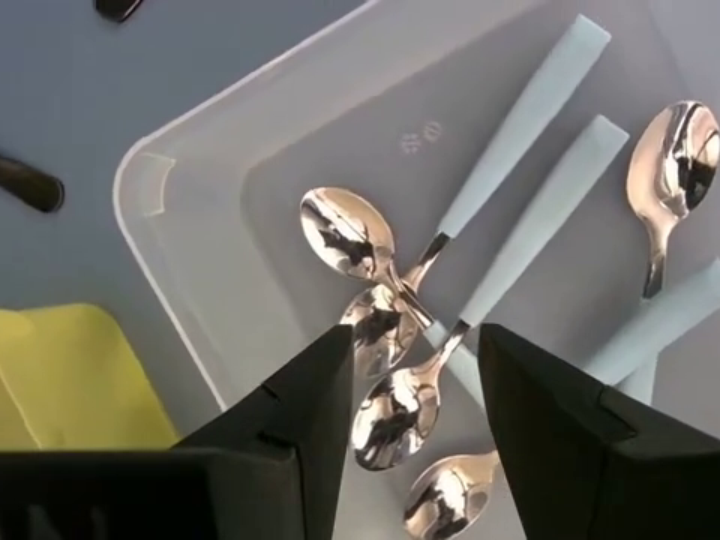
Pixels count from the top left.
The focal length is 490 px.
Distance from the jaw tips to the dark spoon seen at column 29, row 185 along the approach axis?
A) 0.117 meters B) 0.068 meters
A)
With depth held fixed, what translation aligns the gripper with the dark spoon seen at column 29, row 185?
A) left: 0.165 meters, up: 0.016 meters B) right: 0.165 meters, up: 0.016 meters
A)
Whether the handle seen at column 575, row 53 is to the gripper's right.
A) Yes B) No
A)
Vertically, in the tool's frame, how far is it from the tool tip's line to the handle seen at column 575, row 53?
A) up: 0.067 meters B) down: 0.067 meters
A)
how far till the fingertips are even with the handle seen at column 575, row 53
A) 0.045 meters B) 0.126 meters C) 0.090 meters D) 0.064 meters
C)
